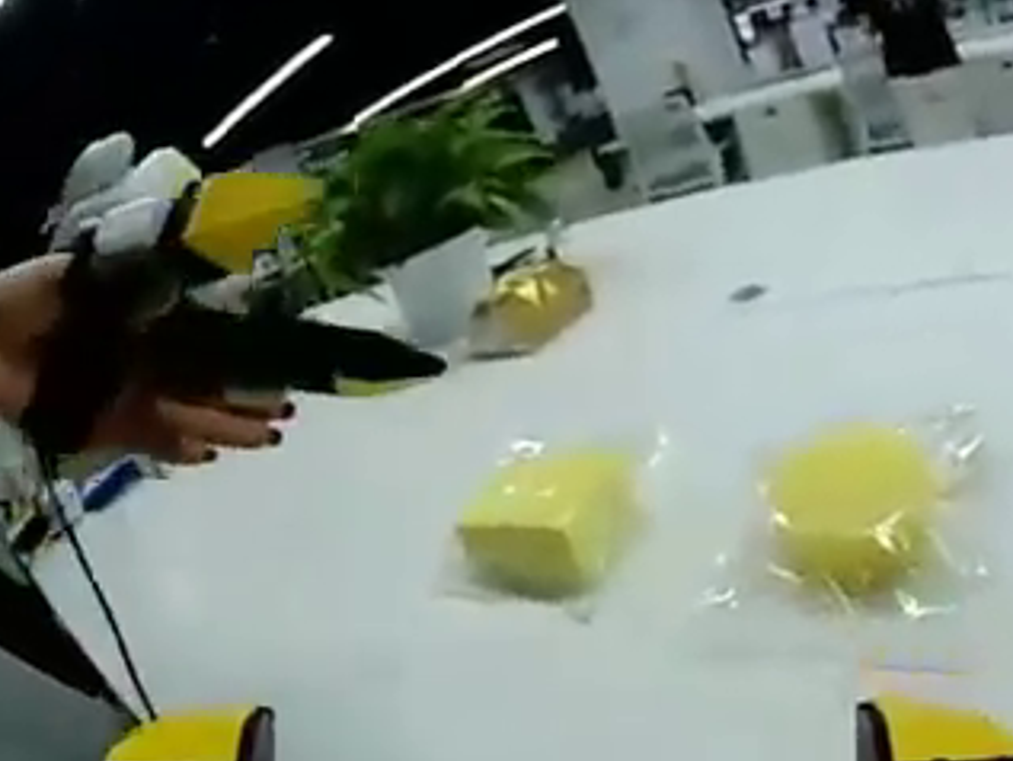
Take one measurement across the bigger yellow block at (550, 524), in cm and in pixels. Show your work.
True size ≈ 10.1 cm
Endpoints: (458, 524), (634, 524)
Size in pixels = 634 − 458 = 176 px
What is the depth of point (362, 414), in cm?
80.1
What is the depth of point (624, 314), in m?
0.734
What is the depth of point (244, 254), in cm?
19.0
